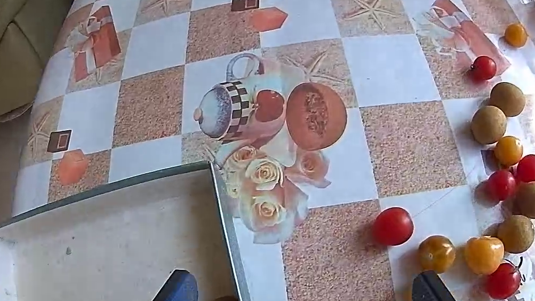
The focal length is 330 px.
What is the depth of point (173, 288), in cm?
9.9
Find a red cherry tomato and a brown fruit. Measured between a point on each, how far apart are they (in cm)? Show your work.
Red cherry tomato: pixel (394, 224), depth ~ 18.0 cm
Brown fruit: pixel (488, 123), depth ~ 19.3 cm
Difference across the image ~ 9.6 cm
Depth difference = 19.3 - 18.0 = 1.3 cm
Total distance = sqrt(difference across the image**2 + depth difference**2) = sqrt(9.6**2 + 1.3**2) = 9.7 cm
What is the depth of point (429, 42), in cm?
23.8
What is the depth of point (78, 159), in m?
0.222
